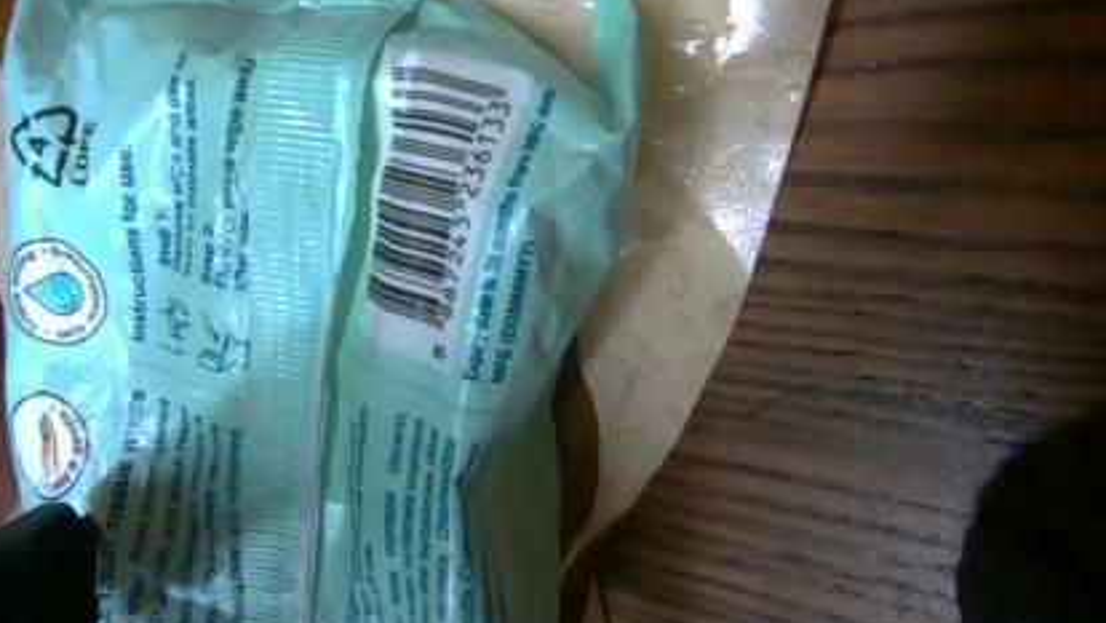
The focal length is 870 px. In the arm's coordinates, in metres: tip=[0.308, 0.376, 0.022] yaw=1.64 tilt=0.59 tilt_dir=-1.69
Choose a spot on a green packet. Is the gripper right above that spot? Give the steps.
Green packet: at (316, 295)
Going straight down, the gripper lands at: (545, 553)
Gap right in the image ≈ -0.021 m
Gap up in the image ≈ 0.029 m
Image right, in the arm's axes = (cos(yaw), sin(yaw)) = (cos(1.64), sin(1.64)) = (-0.069, 0.998)
Image up, in the arm's axes = (-sin(yaw), cos(yaw)) = (-0.998, -0.069)
Move = gap right * image right + gap up * image up = -0.021 * (-0.069, 0.998) + 0.029 * (-0.998, -0.069) = (-0.027, -0.023) m
Target = tip + move = (0.308, 0.376) + (-0.027, -0.023) = (0.281, 0.353) m
Length of the move = sqrt((-0.027)^2 + (-0.023)^2) = 0.035 m
Lined up (within 0.02 m)? 0.035 >= 0.02, so no
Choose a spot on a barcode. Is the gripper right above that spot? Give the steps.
Barcode: at (436, 199)
Going straight down, the gripper lands at: (545, 553)
Gap right in the image ≈ -0.009 m
Gap up in the image ≈ 0.040 m
Image right, in the arm's axes = (cos(yaw), sin(yaw)) = (cos(1.64), sin(1.64)) = (-0.069, 0.998)
Image up, in the arm's axes = (-sin(yaw), cos(yaw)) = (-0.998, -0.069)
Move = gap right * image right + gap up * image up = -0.009 * (-0.069, 0.998) + 0.040 * (-0.998, -0.069) = (-0.039, -0.012) m
Target = tip + move = (0.308, 0.376) + (-0.039, -0.012) = (0.269, 0.364) m
Length of the move = sqrt((-0.039)^2 + (-0.012)^2) = 0.041 m
Lined up (within 0.02 m)? 0.041 >= 0.02, so no
